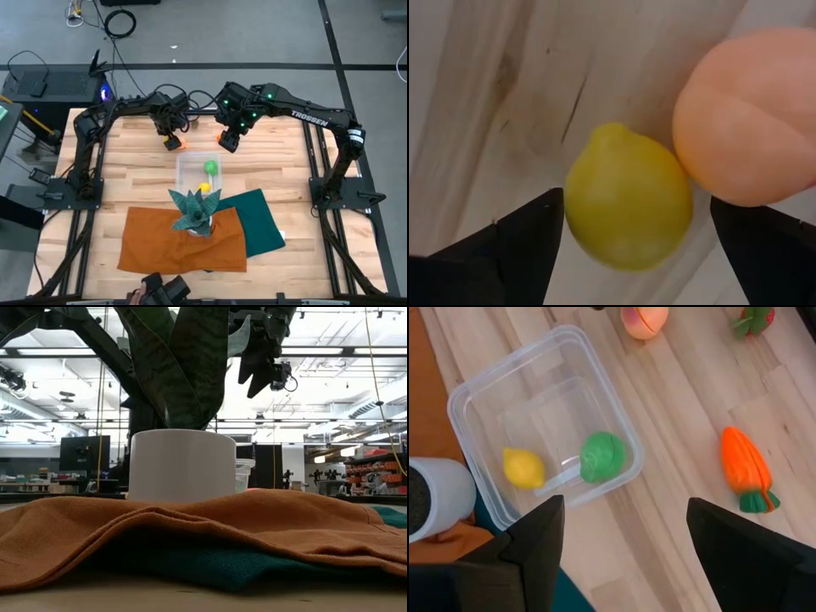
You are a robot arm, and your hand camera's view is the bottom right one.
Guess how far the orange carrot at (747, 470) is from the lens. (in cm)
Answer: 27.9 cm
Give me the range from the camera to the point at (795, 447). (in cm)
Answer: 30.5 cm
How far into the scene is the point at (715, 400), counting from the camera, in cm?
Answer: 31.8 cm
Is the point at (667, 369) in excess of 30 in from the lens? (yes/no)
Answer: no
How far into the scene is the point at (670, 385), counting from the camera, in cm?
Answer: 32.5 cm
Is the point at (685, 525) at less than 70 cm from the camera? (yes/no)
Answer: yes
